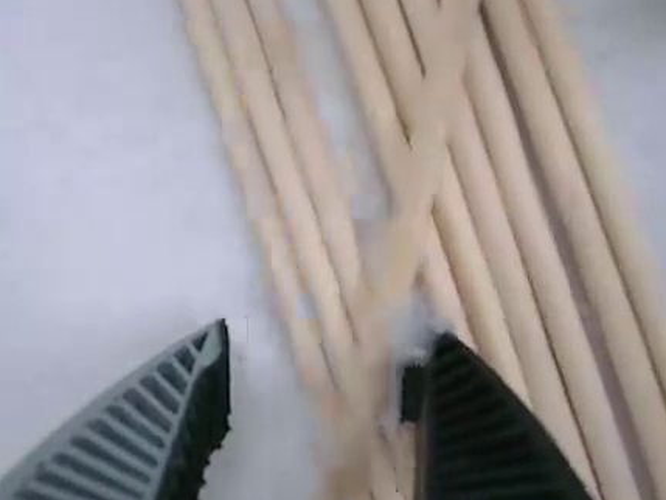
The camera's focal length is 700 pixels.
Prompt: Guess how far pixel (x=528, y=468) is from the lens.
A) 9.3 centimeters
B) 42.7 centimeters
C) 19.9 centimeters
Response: A)

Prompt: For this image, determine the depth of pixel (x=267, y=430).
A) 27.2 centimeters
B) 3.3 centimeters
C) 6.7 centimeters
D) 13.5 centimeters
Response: D)

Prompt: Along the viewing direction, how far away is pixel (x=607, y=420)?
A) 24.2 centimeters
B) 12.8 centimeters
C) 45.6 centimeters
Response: B)

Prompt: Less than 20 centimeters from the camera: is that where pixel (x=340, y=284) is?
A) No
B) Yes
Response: B)

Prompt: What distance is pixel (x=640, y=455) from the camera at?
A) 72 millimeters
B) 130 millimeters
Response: B)

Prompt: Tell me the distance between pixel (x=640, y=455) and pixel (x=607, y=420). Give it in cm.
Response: 0.9 centimeters

